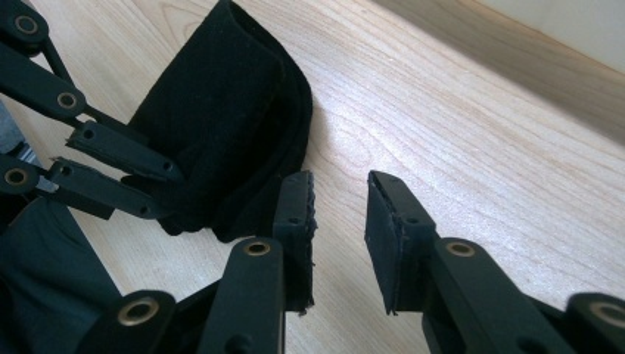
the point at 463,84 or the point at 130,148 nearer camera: the point at 130,148
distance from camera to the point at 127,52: 20.5 cm
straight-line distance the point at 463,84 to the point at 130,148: 13.5 cm
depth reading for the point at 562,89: 12.7 cm
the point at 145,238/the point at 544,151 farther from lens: the point at 145,238
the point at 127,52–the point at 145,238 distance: 12.3 cm
